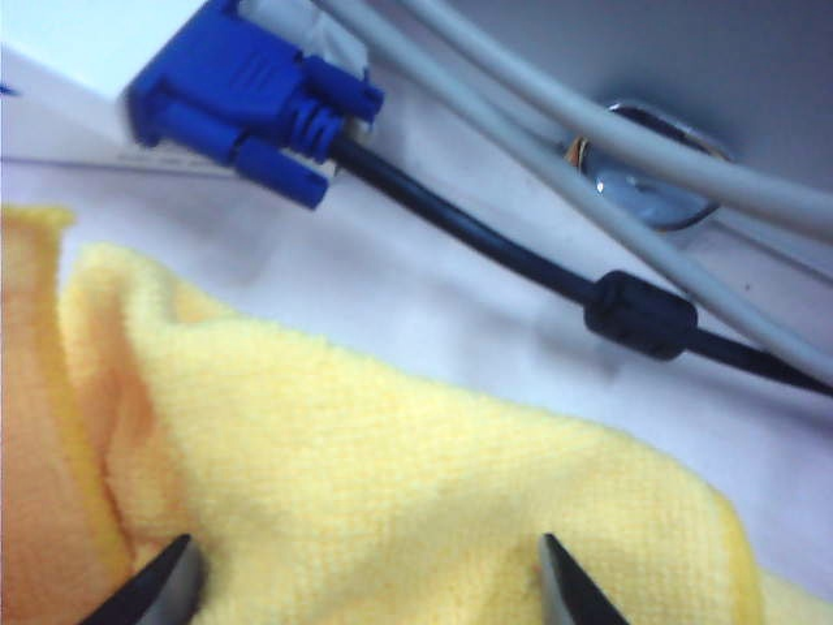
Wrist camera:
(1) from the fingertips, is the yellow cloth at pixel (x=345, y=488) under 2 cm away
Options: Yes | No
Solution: Yes
